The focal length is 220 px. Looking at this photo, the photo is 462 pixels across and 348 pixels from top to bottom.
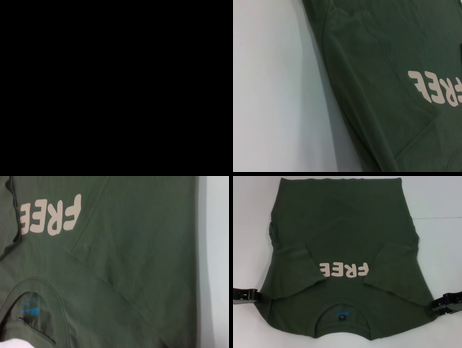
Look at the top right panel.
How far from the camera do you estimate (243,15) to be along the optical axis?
7.98 inches

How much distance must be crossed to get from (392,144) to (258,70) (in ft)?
0.516

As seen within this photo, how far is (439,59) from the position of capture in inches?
15.22

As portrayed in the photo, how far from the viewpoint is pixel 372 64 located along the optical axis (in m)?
0.278

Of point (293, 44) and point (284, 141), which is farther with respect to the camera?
point (293, 44)

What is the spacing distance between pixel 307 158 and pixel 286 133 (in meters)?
0.028

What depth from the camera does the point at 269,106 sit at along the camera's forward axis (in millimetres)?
184

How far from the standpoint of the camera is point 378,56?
0.292 metres

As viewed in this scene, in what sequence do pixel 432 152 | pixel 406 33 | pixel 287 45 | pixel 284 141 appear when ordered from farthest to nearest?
pixel 406 33
pixel 432 152
pixel 287 45
pixel 284 141

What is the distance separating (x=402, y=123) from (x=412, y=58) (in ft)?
0.391

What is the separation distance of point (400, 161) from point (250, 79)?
0.570 ft

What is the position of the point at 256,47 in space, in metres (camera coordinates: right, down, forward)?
(-0.080, -0.036, 0.198)

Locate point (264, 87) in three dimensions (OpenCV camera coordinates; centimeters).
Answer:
(-6.9, 0.1, 18.8)

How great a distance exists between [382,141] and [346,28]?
14.4cm

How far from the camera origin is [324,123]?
0.208 meters

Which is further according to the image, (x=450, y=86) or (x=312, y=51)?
(x=450, y=86)

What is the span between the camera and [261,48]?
7.88 inches

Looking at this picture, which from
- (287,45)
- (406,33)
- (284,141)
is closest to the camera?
(284,141)

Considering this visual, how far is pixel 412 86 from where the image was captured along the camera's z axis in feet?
1.015

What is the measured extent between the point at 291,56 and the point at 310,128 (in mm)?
74

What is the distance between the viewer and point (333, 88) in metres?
0.229

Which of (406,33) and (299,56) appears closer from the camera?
(299,56)

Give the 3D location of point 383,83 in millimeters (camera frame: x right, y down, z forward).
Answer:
(48, -5, 276)
